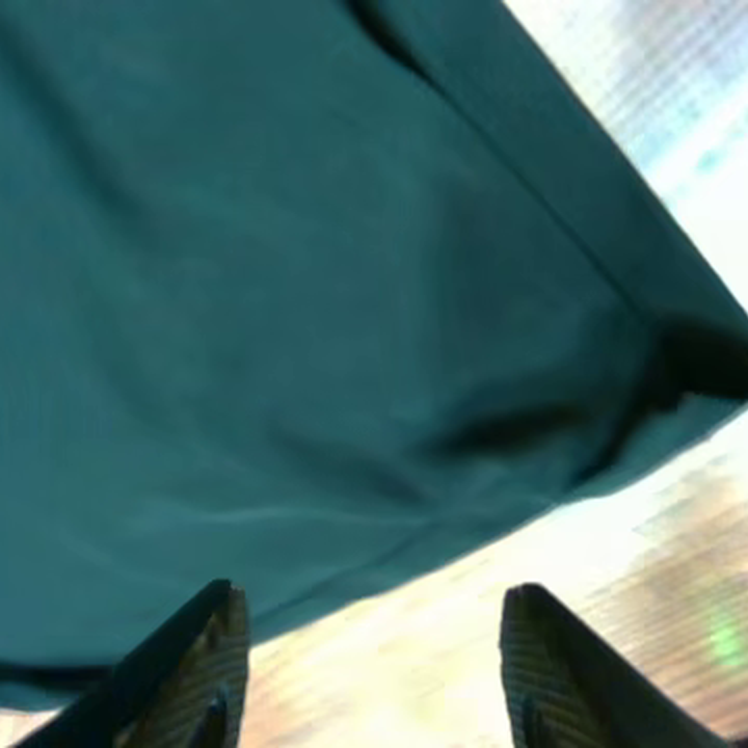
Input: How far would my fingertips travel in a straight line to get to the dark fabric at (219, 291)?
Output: Roughly 108 millimeters.
